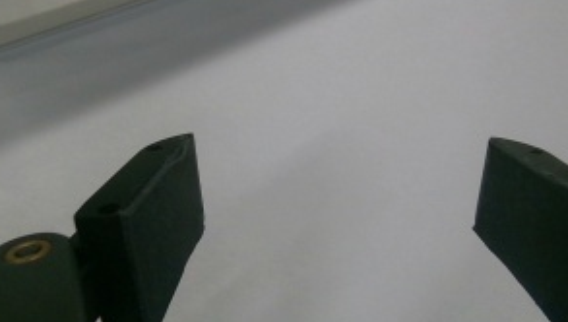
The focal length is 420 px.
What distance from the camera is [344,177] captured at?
190 millimetres

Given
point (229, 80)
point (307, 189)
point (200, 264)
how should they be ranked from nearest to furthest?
point (200, 264), point (307, 189), point (229, 80)

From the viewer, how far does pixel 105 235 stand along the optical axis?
2.91 inches

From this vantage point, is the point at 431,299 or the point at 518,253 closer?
the point at 518,253

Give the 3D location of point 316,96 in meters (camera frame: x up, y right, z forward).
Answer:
(0.032, 0.017, 0.210)

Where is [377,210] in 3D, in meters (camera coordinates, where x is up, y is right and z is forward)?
(-0.022, 0.042, 0.184)

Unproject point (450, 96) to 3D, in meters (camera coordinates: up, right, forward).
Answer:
(0.035, 0.091, 0.225)

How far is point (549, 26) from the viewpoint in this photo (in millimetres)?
269

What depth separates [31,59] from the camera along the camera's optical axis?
194mm

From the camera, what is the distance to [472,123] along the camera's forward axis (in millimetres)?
219

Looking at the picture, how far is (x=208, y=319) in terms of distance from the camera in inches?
5.99

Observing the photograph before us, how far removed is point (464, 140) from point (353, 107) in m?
0.060

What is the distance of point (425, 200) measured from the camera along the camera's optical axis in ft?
0.626

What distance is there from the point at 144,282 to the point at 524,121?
221 millimetres

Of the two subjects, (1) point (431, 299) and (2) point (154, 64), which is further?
(2) point (154, 64)

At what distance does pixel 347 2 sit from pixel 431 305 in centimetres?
17.2

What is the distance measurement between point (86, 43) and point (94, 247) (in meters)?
0.156

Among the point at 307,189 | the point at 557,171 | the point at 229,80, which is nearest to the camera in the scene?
the point at 557,171

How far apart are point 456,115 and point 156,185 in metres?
0.181

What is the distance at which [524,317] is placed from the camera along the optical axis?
6.72 inches

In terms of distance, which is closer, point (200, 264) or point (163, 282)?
point (163, 282)

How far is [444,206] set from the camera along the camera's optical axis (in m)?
0.191

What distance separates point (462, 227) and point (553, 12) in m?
0.190
